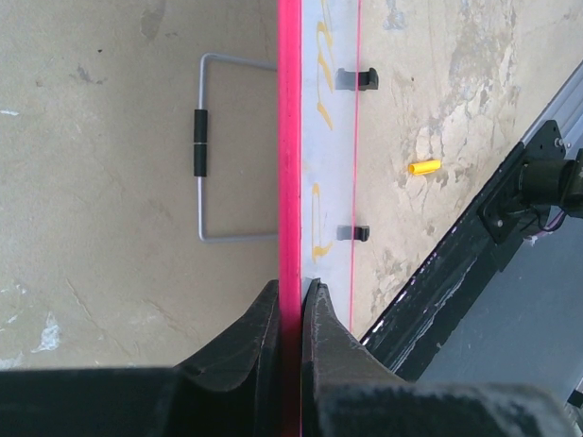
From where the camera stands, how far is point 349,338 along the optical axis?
0.091 m

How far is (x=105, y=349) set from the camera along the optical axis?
327mm

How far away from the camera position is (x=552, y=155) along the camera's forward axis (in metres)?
0.578

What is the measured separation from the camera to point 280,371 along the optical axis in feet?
0.320

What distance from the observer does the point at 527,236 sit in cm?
58.3

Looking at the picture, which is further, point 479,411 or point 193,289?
point 193,289

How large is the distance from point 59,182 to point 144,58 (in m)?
0.110

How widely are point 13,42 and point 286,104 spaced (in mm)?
260

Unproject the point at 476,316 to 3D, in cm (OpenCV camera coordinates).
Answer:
(26.1, 13.8, 55.1)

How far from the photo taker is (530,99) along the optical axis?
1.796ft

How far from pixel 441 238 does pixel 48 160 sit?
422mm

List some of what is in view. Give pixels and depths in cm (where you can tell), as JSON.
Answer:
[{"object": "small yellow cap", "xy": [424, 167], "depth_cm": 45.4}, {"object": "bent wire stand", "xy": [200, 149]}, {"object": "table", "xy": [53, 182], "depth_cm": 29.4}]

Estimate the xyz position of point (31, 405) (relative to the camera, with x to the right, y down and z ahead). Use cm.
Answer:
(-2.1, 1.5, 3.3)

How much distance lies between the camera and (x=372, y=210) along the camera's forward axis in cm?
43.8

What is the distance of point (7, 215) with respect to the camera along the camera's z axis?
0.934ft

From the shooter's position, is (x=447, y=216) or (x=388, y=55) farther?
(x=447, y=216)

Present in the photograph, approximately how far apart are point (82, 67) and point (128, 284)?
0.163 meters

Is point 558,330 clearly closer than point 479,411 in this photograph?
No
